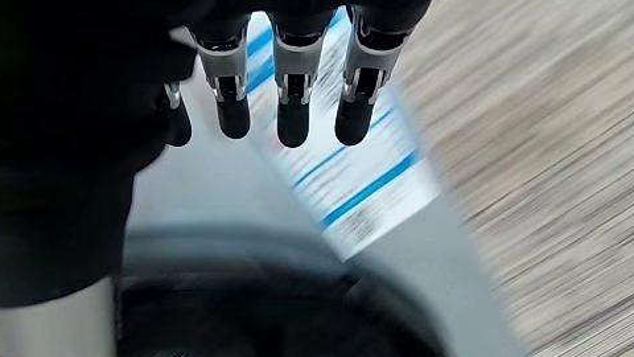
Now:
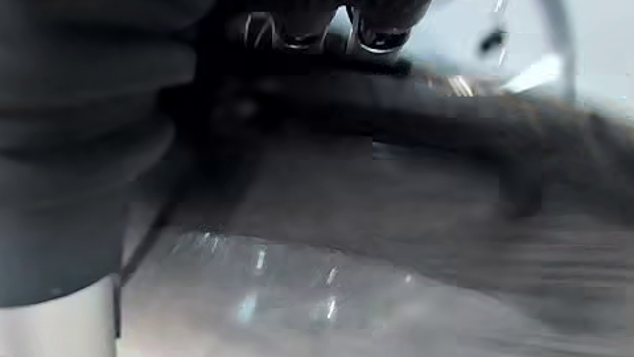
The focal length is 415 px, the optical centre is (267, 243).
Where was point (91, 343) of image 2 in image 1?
on the gripper
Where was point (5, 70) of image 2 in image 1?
on the gripper
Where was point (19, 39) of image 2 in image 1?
on the gripper
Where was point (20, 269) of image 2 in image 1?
on the gripper
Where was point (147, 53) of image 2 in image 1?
on the gripper
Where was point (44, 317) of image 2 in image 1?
on the gripper
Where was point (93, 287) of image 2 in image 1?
on the gripper
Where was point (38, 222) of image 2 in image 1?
on the gripper
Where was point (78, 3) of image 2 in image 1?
on the gripper
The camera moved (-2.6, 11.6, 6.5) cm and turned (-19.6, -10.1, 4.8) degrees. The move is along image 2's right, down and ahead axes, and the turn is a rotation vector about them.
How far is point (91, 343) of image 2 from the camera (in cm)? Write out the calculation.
Same point in image 1: it moves with the camera, so can't triangulate
Depth: about 11.1 cm
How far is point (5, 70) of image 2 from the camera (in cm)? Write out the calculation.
Same point in image 1: it moves with the camera, so can't triangulate
Depth: about 6.2 cm
